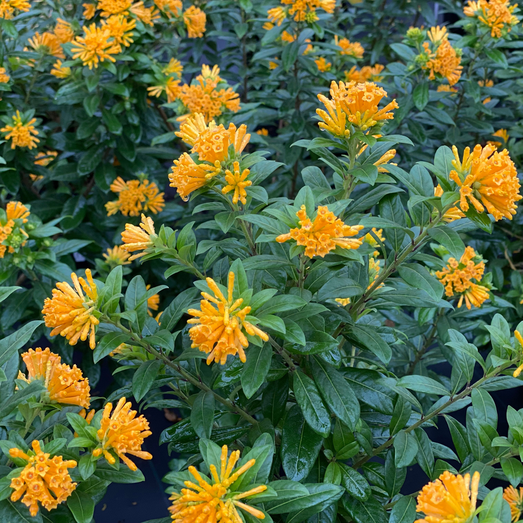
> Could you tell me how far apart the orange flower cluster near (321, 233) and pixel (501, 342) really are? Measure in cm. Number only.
19.3
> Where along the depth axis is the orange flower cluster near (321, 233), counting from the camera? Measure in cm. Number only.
60.6
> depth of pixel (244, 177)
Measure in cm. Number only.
66.6
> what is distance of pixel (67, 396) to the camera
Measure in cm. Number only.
68.4
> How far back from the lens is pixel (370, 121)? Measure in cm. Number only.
67.0
